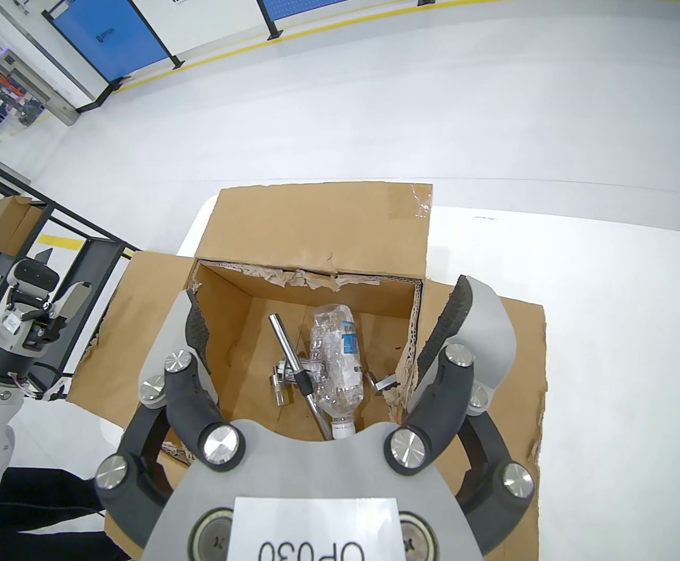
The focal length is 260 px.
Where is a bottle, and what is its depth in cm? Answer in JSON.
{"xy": [334, 355], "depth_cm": 34.8}
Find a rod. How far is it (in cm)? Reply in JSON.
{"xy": [289, 351], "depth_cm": 36.2}
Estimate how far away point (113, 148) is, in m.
2.433
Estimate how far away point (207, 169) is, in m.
1.802
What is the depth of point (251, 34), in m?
2.446
